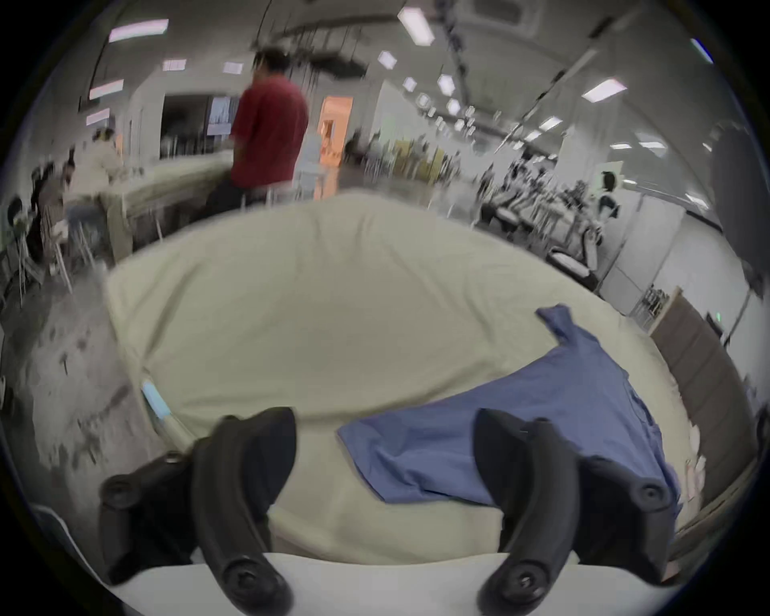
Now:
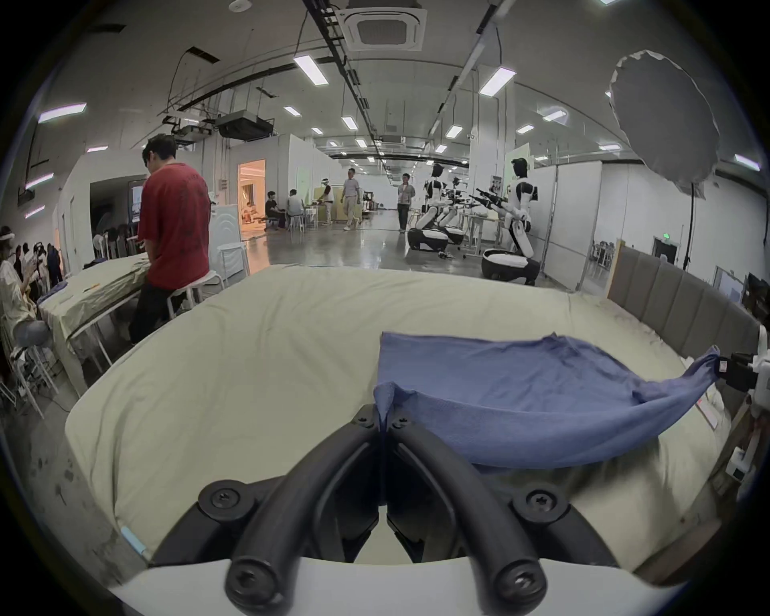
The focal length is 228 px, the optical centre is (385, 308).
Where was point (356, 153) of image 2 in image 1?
[445, 115]
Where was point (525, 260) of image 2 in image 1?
[587, 271]
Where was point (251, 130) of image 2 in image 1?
[343, 70]
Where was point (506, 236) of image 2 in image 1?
[575, 242]
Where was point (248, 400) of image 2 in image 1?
[348, 281]
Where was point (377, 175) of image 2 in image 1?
[462, 142]
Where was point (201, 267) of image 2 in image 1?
[287, 173]
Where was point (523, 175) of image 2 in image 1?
[610, 189]
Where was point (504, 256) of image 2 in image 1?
[569, 259]
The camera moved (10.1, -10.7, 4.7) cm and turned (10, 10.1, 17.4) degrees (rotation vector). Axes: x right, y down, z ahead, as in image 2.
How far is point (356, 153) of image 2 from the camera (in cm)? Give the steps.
In image 1: (445, 115)
Lens distortion: too large to triangulate
Estimated depth ~ 663.9 cm
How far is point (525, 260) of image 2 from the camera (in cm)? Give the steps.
In image 1: (587, 271)
Lens distortion: too large to triangulate
Estimated depth ~ 237.4 cm
